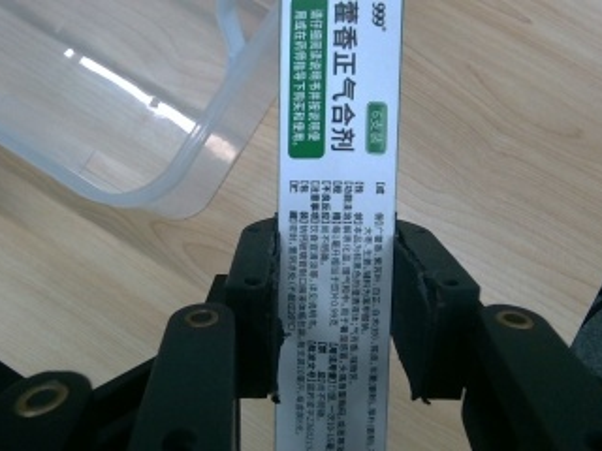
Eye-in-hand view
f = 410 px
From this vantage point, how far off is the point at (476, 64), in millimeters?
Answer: 309 mm.
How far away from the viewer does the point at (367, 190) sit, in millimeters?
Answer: 96 mm.
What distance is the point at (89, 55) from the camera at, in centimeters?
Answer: 30.3 cm.
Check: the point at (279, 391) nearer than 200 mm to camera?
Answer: Yep.
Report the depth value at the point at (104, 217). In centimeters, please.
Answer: 29.0 cm.
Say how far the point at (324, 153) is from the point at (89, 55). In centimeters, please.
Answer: 28.7 cm.
